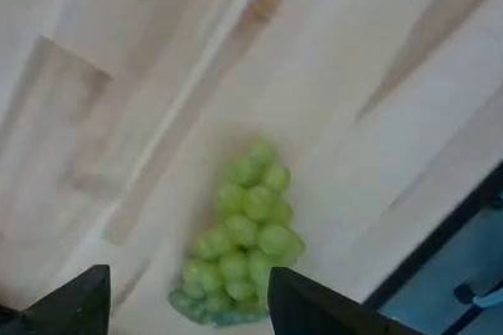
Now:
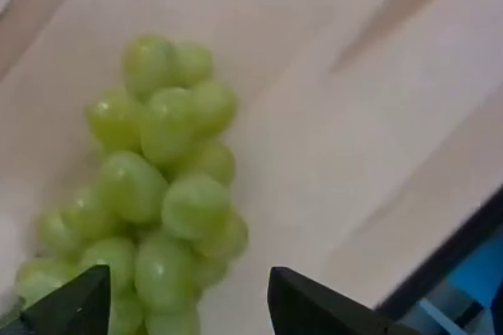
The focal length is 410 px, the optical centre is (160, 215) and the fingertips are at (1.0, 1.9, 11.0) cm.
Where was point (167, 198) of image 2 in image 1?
[260, 237]
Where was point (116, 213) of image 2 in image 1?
[235, 242]
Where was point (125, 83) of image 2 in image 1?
[235, 182]
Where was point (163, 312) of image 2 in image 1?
[262, 286]
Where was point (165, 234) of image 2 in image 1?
[261, 252]
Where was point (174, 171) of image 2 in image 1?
[262, 223]
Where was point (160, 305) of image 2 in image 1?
[261, 283]
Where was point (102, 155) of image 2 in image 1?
[225, 214]
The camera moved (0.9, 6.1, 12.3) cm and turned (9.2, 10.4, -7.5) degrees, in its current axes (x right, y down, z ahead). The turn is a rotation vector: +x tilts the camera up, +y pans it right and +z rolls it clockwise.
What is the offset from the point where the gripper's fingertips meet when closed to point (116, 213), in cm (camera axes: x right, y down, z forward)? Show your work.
Match in image 1: (235, 242)
Lens distortion: small
Corrected for the turn = (235, 242) rotated by (-9.2, -10.4, 7.5) degrees = (152, 313)
Shift in y = 313 − 213 = 100 px
Pixels from centre = 313 − 215 = 98 px
Depth = (focal length × move down − pixels from centre × move ahead) / shift = (410 × 6.1 − 98 × 12.3) / 100 = (2501 − 1205.4) / 100 = 1295.6 / 100 = 13.0 cm
Right of the camera = (x − centre x) × depth / focal length = (116 − 160) × 13.0 / 410 = -1.4 cm
Down from the camera = (y − centre y) × depth / focal length = (213 − 215) × 13.0 / 410 = -0.1 cm
From the fingertips = (right, down, depth) − fingertips = (-1.4, -0.1, 13.0) − (1.0, 1.9, 11.0) = (-2.4, -2.0, 2.0) cm
Between the fingers? no
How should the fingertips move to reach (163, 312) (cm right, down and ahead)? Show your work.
Match in image 1: (262, 286)
Lens distortion: small
Corrected for the turn = (262, 286) rotated by (-9.2, -10.4, 7.5) degrees = (174, 362)
Shift in y = 362 − 312 = 50 px
Pixels from centre = 362 − 215 = 147 px
Depth = (focal length × move down − pixels from centre × move ahead) / shift = (410 × 6.1 − 147 × 12.3) / 50 = (2501 − 1808.1) / 50 = 692.9 / 50 = 13.9 cm
Right of the camera = (x − centre x) × depth / focal length = (163 − 160) × 13.9 / 410 = 0.1 cm
Down from the camera = (y − centre y) × depth / focal length = (312 − 215) × 13.9 / 410 = 3.3 cm
From the fingertips = (right, down, depth) − fingertips = (0.1, 3.3, 13.9) − (1.0, 1.9, 11.0) = (-0.9, 1.4, 2.9) cm
Between the fingers? no
